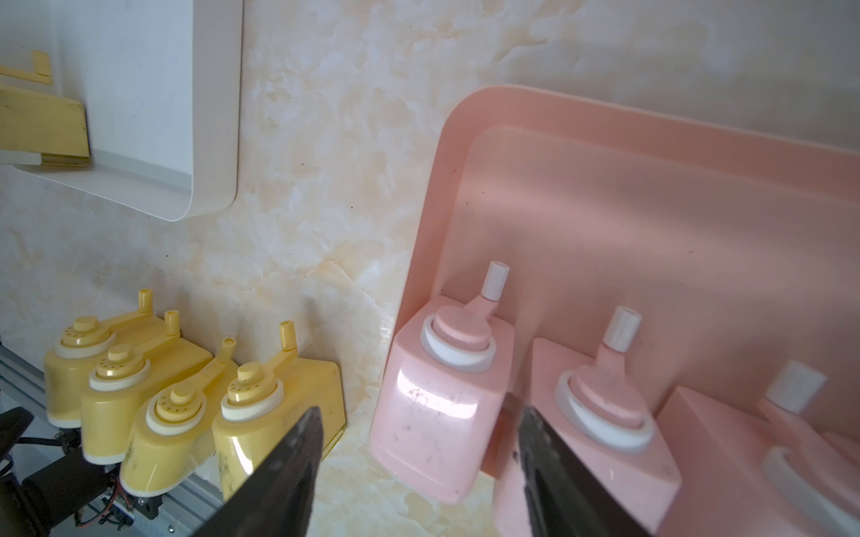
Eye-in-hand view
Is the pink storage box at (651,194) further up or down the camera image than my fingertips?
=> Up.
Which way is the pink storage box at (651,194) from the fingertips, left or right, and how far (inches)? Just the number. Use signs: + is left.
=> -4.7
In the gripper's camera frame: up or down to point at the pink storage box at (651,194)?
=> up
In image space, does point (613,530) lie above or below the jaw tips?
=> Below.
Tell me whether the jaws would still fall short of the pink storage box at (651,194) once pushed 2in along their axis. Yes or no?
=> Yes.
